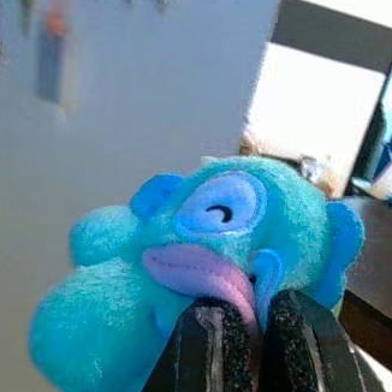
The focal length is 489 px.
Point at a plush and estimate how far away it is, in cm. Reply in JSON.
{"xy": [201, 267], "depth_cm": 10.4}
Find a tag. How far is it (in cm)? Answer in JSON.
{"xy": [52, 48], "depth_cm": 60.9}
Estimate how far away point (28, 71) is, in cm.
61.4
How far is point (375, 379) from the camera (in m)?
0.077
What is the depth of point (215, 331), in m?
0.086
